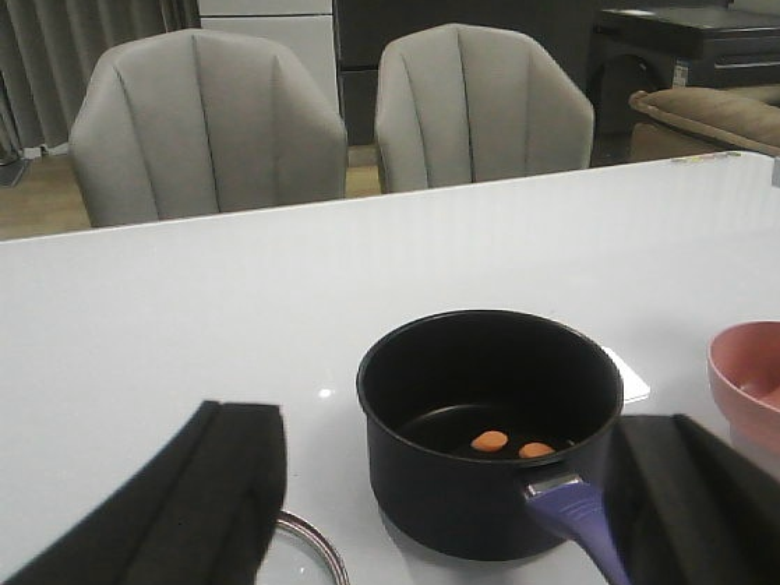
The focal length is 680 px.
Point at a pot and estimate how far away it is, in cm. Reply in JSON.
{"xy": [448, 379], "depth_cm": 52.7}
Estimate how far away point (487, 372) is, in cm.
52.5
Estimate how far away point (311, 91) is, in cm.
132.0
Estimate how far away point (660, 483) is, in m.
0.095
